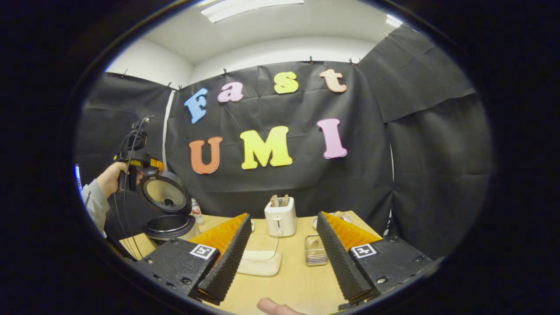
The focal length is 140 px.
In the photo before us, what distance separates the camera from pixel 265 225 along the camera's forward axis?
0.698m

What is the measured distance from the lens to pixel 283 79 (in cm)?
101.2

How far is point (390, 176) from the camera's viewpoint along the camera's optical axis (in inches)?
31.48

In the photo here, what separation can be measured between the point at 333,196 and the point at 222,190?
29.93 inches

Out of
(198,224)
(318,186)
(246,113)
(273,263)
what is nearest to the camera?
(273,263)

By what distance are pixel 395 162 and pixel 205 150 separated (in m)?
1.393

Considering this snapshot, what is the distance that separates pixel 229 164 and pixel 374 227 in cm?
125.4

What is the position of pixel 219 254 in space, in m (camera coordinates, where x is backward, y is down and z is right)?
(-0.067, 0.072, -0.042)

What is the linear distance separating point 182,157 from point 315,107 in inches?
42.97

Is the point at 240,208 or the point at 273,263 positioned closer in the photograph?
the point at 273,263

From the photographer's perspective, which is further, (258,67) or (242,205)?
(258,67)

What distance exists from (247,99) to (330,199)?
103.5 cm

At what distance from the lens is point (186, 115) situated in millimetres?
916

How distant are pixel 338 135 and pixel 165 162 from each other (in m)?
1.339

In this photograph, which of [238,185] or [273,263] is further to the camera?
[238,185]

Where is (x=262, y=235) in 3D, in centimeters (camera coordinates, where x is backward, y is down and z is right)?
(-58.0, 40.8, -9.2)

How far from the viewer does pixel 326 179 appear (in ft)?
2.852

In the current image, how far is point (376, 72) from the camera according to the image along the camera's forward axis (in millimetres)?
735

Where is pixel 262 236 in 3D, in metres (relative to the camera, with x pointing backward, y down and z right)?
(-0.573, 0.409, -0.089)

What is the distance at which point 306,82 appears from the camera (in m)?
0.989

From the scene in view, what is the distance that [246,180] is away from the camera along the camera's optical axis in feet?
3.056

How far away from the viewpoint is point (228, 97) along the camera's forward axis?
3.220ft

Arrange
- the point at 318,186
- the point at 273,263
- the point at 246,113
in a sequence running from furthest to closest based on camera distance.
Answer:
the point at 246,113
the point at 318,186
the point at 273,263
